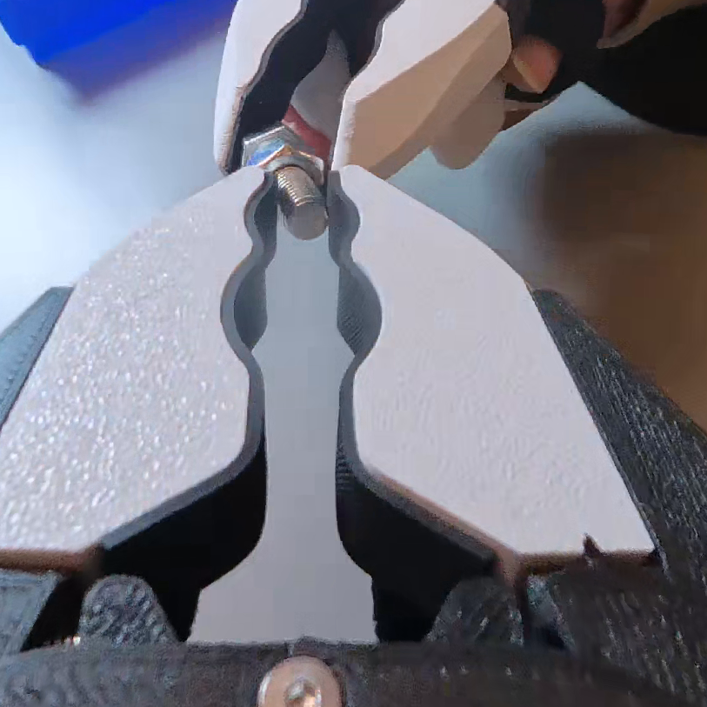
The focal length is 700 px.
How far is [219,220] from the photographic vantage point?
10.7 cm

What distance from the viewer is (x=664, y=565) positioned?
70mm

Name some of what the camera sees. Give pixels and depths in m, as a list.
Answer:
- nut [270, 146]: 0.148 m
- bolt [300, 202]: 0.138 m

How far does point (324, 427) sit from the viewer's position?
23.9 centimetres

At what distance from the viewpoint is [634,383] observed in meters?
0.086

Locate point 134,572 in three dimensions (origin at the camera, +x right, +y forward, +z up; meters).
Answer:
(-0.021, 0.069, -0.019)

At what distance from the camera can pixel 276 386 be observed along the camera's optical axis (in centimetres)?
24.7

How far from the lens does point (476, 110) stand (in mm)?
174

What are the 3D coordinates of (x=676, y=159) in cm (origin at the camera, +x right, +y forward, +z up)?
(13.1, 28.4, 8.2)

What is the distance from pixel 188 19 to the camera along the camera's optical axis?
1.154 feet

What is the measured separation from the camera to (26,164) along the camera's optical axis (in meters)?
0.305
